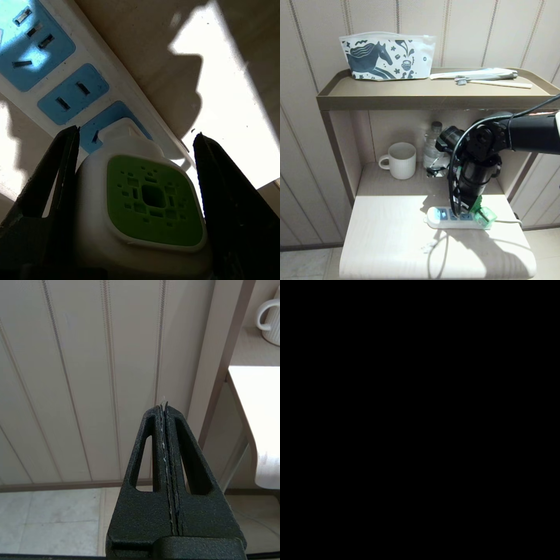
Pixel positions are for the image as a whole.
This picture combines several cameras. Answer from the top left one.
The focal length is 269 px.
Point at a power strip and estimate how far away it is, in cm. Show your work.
Pixel: (74, 95)
Edges: (45, 130), (112, 53)
Size in the image = √((112 - 45)² + (130 - 53)²) = 102 px
Actual size ≈ 5.2 cm
Distance from the camera = focal length · actual size / size in the image = 269 · 5.2 / 102 = 13.7 cm
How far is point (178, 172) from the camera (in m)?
0.099
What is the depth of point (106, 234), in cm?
7.6
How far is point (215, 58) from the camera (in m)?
0.162
